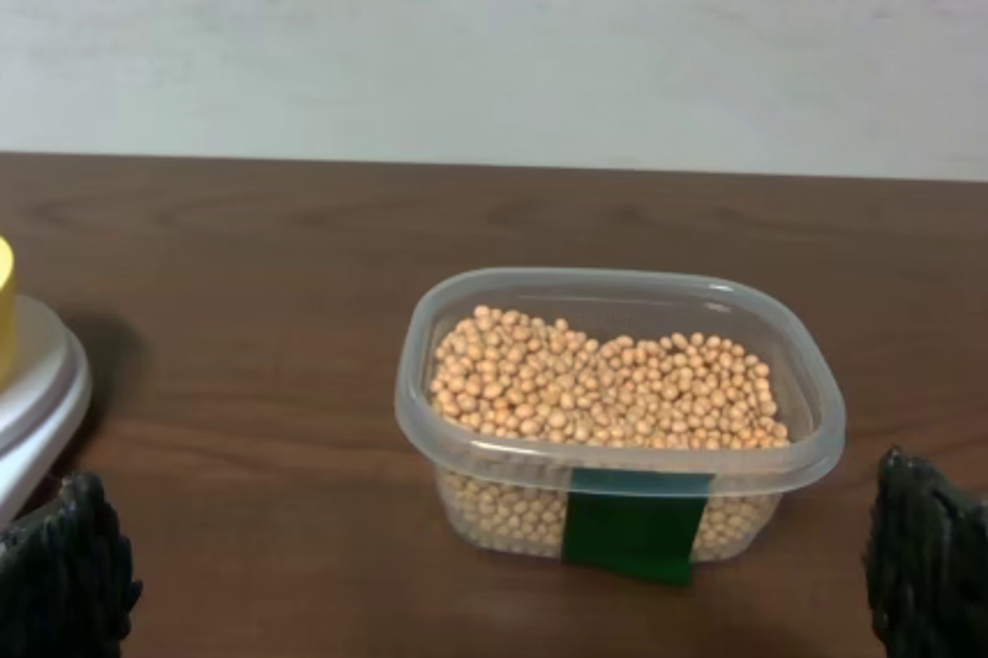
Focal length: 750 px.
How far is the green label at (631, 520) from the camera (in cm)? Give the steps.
True span: about 4.7 cm
Edge pixels: (569, 510), (696, 531)
Apparent span = sqrt((696 - 569)^2 + (531 - 510)^2) = 129 px
Depth = focal length * true span / apparent span = 750 * 4.7 / 129 = 27.3 cm
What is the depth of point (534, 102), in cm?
59.6
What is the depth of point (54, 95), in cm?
60.0
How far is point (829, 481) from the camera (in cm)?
33.5
